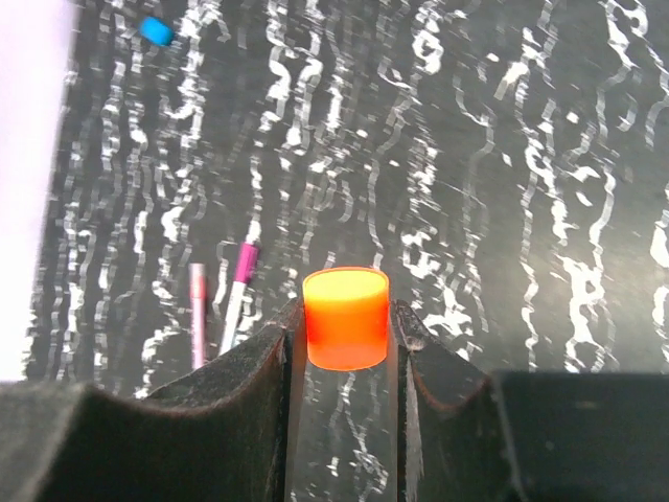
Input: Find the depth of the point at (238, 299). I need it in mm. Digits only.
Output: 486
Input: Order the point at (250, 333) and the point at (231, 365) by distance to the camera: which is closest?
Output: point at (231, 365)
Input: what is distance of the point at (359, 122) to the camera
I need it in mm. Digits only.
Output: 446
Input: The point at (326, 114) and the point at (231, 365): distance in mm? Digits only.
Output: 409
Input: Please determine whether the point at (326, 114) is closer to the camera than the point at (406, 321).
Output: no
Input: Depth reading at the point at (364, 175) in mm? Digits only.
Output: 435
